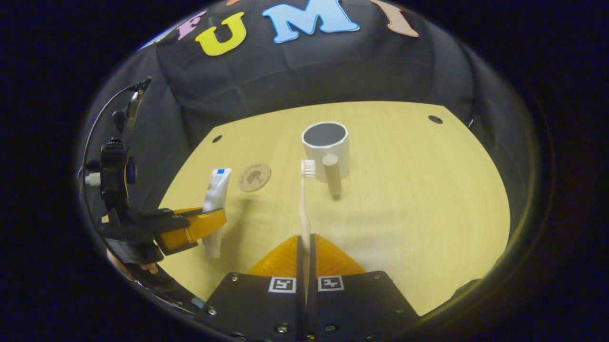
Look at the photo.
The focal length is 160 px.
**Determine whether the cup at (326,147) is located at a distance greater than 20 centimeters from the camera. (yes/no)**
Yes

**please estimate depth for the spot at (290,105)**
70.3 centimeters

**What's the spatial distance between the cup at (326,147) and the spot at (282,144)?**
24.1 centimeters

**I'd like the distance from the camera to the spot at (325,159).**
23.4 centimeters

**I need to know: is the spot at (398,186) nearer the camera than the spot at (345,83) is? (yes/no)**
Yes

